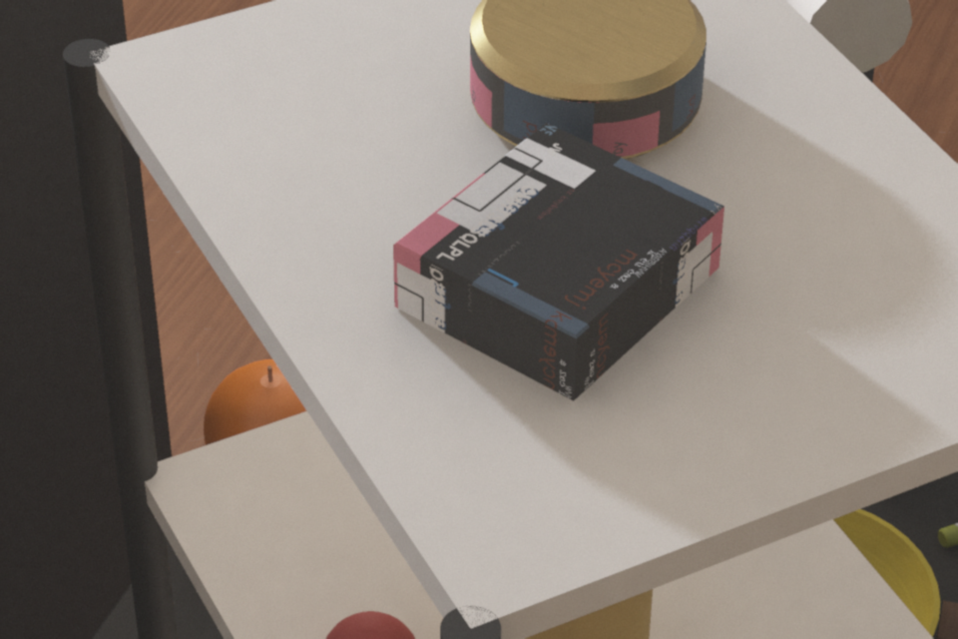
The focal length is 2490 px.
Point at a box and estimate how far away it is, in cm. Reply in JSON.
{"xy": [558, 259], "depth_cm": 80.6}
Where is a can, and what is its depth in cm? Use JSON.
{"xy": [589, 70], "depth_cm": 87.2}
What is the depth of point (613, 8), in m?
0.900
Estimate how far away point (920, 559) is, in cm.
131.4
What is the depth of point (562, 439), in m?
0.784
